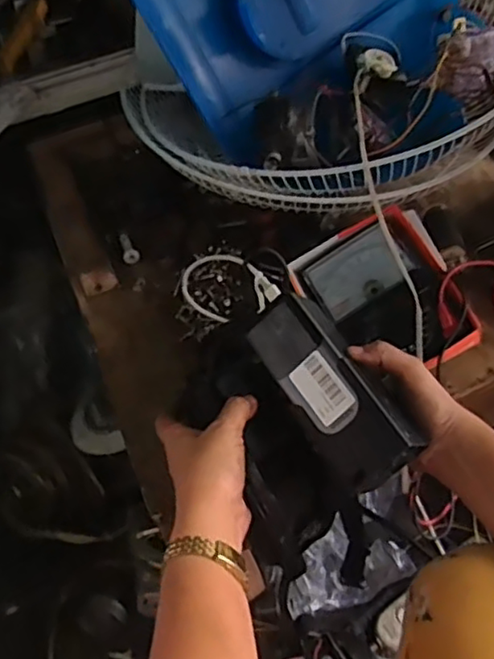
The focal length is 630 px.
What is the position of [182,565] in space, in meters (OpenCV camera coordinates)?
(-0.036, 0.137, 0.372)

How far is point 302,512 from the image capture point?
526 millimetres

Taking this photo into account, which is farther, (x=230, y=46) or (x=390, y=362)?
(x=230, y=46)

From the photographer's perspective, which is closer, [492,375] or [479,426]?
[479,426]

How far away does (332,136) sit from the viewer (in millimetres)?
645

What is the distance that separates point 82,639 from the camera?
801 millimetres

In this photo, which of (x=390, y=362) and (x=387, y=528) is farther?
(x=387, y=528)

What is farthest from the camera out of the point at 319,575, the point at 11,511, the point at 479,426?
the point at 11,511

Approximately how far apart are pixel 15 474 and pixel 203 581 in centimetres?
54.9

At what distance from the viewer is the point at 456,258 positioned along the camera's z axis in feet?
2.093

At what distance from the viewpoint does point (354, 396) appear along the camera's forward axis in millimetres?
450

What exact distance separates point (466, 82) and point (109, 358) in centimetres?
46.9

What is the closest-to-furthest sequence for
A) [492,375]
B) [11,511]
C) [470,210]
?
[492,375]
[470,210]
[11,511]

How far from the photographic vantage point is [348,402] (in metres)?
0.452

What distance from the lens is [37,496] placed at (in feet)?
2.737

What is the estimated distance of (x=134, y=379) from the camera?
63.5cm

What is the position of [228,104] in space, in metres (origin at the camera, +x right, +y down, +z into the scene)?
(-0.016, -0.226, 0.637)

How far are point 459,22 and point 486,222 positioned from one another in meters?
0.212

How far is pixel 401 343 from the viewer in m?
0.541

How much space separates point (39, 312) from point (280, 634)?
0.520 metres

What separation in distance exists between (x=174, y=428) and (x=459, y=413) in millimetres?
218

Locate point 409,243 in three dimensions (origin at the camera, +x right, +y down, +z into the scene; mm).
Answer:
(160, -84, 604)
